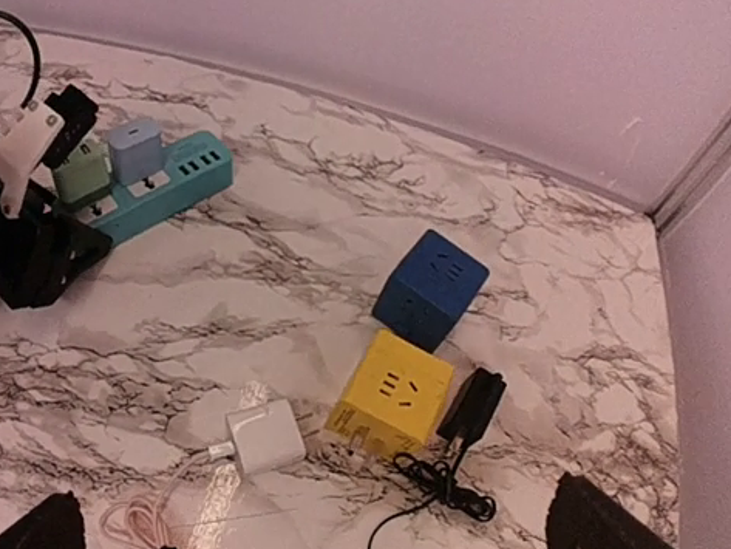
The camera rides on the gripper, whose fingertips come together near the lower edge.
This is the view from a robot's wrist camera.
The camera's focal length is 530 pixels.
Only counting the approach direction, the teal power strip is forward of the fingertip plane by 36 cm.
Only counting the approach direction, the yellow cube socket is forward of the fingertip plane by 18 cm.
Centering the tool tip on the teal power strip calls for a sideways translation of 9 cm to the left.
